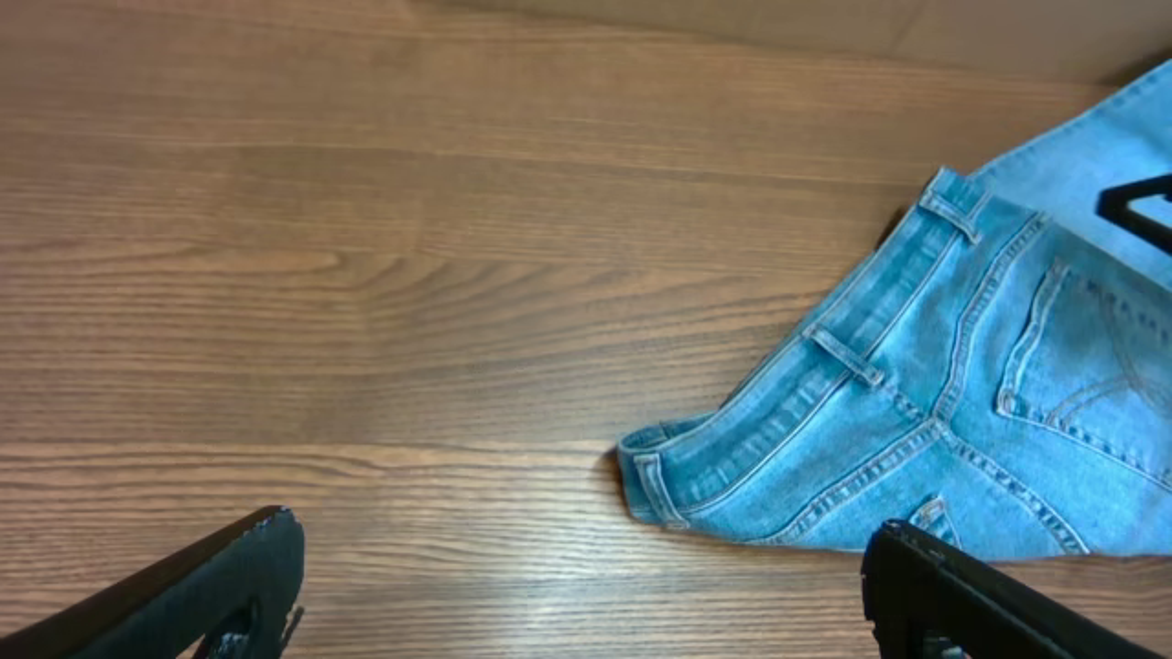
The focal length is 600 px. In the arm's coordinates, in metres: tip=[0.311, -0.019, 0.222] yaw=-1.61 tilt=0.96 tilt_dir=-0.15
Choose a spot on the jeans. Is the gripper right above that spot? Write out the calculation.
Jeans: at (954, 409)
Where the gripper would land: (506, 615)
Error right in the image ≈ 0.261 m
Error up in the image ≈ 0.116 m
Image right, in the arm's axes = (cos(yaw), sin(yaw)) = (cos(-1.61), sin(-1.61)) = (-0.039, -0.999)
Image up, in the arm's axes = (-sin(yaw), cos(yaw)) = (0.999, -0.039)
Move = error right * image right + error up * image up = 0.261 * (-0.039, -0.999) + 0.116 * (0.999, -0.039) = (0.106, -0.265) m
Goal = tip + move = (0.311, -0.019) + (0.106, -0.265) = (0.417, -0.284) m
Length of the move = sqrt(0.106^2 + (-0.265)^2) = 0.285 m
Lined up (within 0.02 m)? 0.285 >= 0.02, so no
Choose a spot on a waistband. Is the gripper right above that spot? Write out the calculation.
Waistband: at (689, 458)
Where the gripper would land: (506, 615)
Error right in the image ≈ 0.091 m
Error up in the image ≈ 0.078 m
Image right, in the arm's axes = (cos(yaw), sin(yaw)) = (cos(-1.61), sin(-1.61)) = (-0.039, -0.999)
Image up, in the arm's axes = (-sin(yaw), cos(yaw)) = (0.999, -0.039)
Move = error right * image right + error up * image up = 0.091 * (-0.039, -0.999) + 0.078 * (0.999, -0.039) = (0.074, -0.094) m
Goal = tip + move = (0.311, -0.019) + (0.074, -0.094) = (0.385, -0.113) m
Length of the move = sqrt(0.074^2 + (-0.094)^2) = 0.120 m
Lined up (within 0.02 m)? 0.120 >= 0.02, so no
